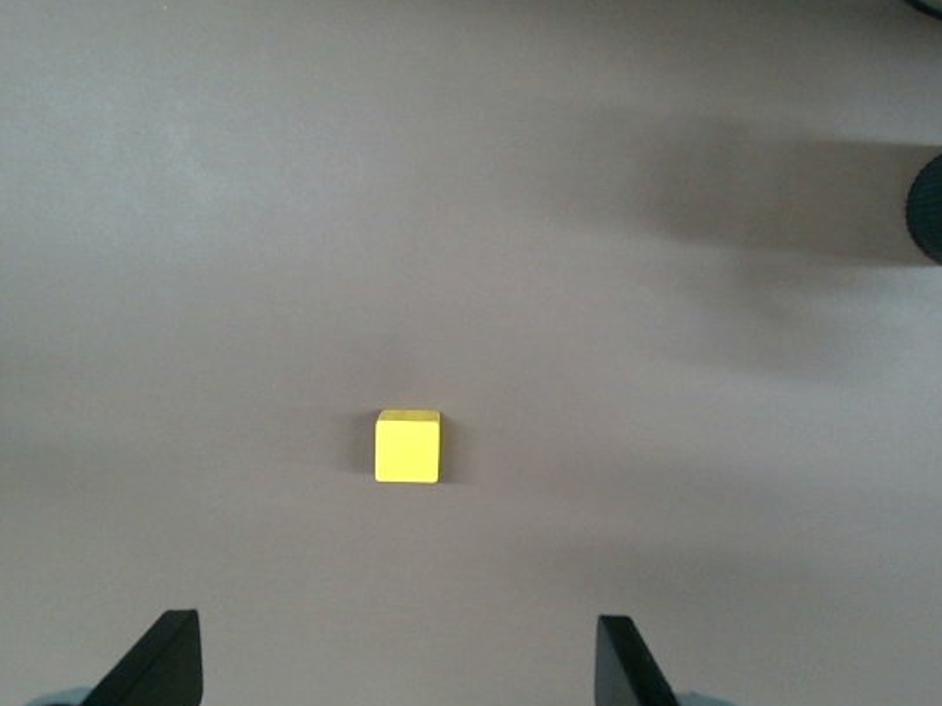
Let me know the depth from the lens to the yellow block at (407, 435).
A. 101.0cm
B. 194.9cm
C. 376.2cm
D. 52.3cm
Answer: D. 52.3cm
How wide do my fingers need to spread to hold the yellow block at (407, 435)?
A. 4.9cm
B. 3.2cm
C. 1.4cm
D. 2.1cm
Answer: A. 4.9cm
